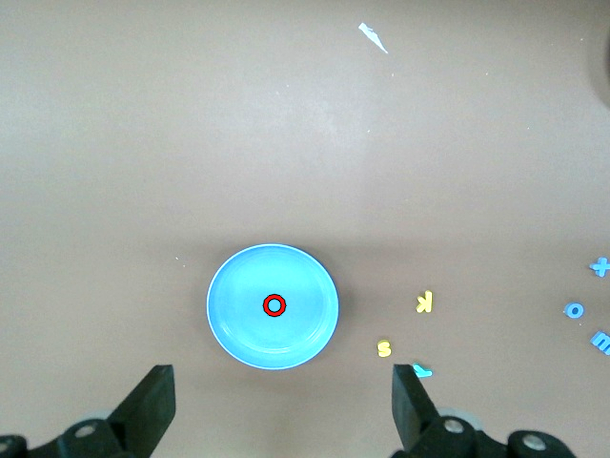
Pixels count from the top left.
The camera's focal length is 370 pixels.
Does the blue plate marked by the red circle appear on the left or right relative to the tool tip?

left

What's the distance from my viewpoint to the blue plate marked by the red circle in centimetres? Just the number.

57

